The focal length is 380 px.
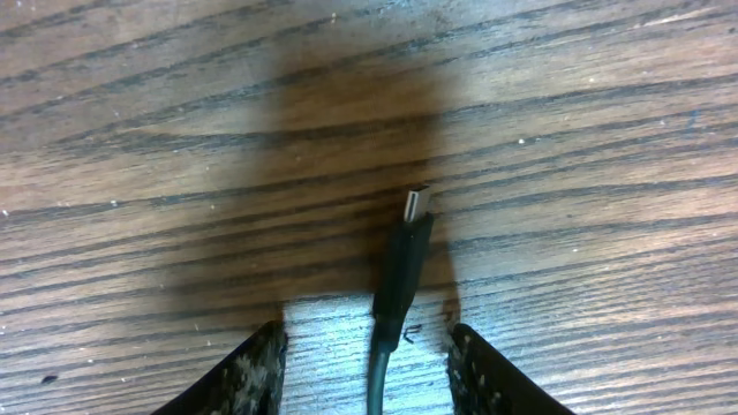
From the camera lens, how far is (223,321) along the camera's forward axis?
94 mm

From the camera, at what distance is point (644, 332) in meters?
0.100

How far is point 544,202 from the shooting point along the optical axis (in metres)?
0.086

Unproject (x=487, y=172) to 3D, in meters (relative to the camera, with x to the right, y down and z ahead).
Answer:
(0.026, -0.008, 0.083)

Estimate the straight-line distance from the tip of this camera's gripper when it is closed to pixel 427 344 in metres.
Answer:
0.016

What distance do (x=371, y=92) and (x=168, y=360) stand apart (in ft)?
0.281

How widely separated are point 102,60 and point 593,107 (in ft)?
0.332

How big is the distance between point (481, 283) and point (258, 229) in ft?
0.181

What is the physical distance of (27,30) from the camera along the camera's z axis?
71mm

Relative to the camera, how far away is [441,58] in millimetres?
75

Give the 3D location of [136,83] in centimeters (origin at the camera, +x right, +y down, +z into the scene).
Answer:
(-4.7, -2.5, 7.5)

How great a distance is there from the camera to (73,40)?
72 mm

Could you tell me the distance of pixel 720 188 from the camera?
0.284ft

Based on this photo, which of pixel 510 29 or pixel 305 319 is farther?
pixel 305 319

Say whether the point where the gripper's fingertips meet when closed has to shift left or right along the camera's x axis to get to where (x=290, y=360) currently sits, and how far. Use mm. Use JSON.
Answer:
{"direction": "left", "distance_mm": 20}

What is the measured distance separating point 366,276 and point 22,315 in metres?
0.086

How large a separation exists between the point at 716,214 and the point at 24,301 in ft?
0.553

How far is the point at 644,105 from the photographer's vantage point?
0.080 metres

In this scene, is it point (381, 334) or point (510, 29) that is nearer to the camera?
point (510, 29)

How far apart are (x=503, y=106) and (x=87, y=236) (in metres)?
0.098

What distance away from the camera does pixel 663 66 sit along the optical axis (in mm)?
77

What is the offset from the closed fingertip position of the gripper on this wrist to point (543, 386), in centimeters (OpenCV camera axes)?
(5.0, 1.6, 1.0)

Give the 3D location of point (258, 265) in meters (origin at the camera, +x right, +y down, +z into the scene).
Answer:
(-0.027, 0.013, 0.089)
